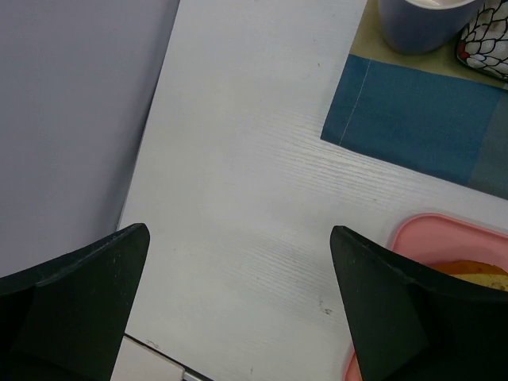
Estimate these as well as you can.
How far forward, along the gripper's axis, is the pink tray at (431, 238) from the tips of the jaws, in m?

0.078

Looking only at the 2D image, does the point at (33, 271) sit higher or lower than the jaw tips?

lower

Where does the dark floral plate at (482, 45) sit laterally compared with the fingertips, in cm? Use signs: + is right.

21.3

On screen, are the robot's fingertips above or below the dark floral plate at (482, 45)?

below

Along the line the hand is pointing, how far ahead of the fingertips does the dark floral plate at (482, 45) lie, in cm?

20.0

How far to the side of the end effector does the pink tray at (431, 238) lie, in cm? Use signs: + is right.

18.2

